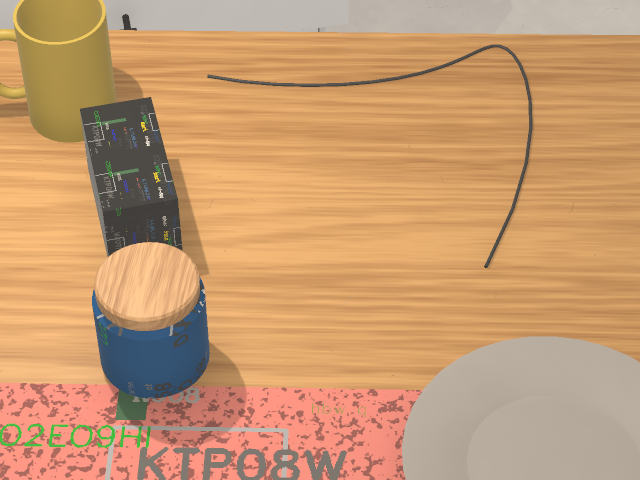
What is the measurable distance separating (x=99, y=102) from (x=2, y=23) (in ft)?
1.81

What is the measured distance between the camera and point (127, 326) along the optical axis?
4.339ft

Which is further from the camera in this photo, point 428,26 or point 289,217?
point 428,26

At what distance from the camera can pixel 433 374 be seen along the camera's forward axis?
140.2cm

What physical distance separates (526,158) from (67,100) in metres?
0.40

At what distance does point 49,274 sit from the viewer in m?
1.47

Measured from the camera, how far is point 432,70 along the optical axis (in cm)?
163.6

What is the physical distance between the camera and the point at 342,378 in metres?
1.40

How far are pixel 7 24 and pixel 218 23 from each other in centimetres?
24.8

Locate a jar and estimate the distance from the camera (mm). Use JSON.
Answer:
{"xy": [151, 320], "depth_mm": 1315}

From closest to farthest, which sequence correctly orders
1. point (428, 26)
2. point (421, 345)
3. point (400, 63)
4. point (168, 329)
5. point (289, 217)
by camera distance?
point (168, 329) < point (421, 345) < point (289, 217) < point (400, 63) < point (428, 26)

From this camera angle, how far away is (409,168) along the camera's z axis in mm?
1554

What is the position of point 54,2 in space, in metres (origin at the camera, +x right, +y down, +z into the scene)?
(-0.231, -0.206, 1.555)

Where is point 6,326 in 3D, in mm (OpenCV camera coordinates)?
(-252, 69, 1436)

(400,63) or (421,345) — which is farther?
(400,63)

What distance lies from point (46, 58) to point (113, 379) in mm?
297

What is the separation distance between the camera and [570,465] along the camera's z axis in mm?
1337

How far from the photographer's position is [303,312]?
1.45m
